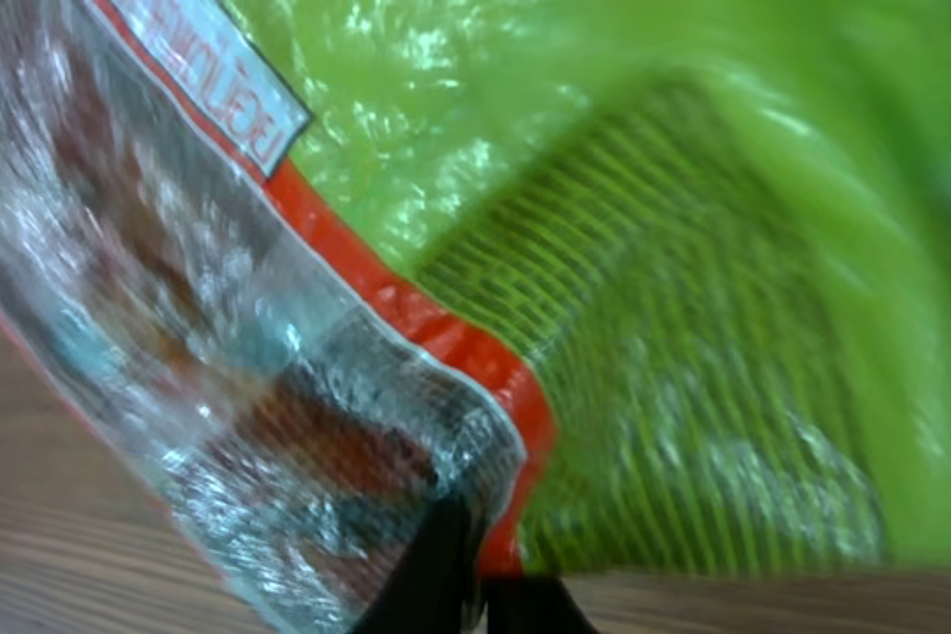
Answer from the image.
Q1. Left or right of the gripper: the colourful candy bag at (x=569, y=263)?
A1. right

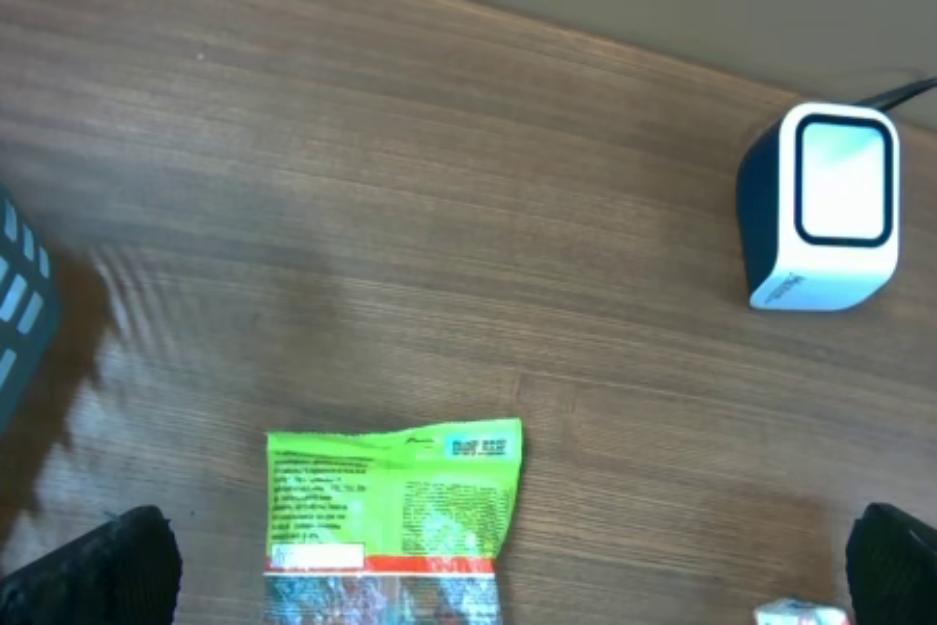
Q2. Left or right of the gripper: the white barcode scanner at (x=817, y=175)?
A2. right

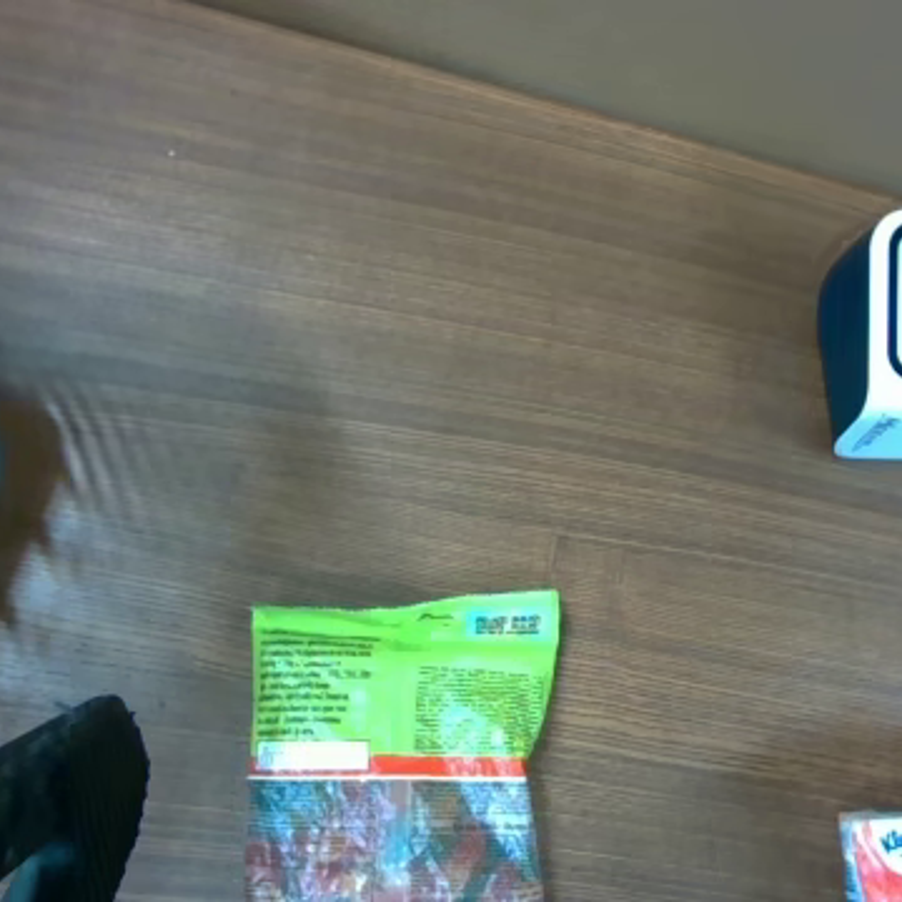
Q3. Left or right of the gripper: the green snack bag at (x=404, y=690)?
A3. left

